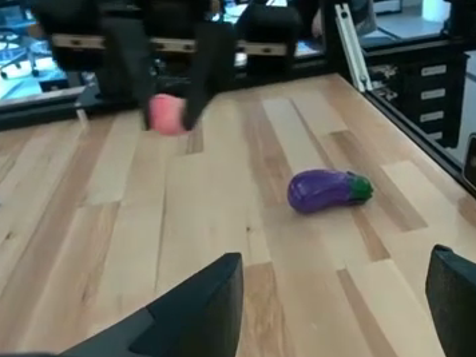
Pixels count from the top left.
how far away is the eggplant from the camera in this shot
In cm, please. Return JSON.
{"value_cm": 38.4}
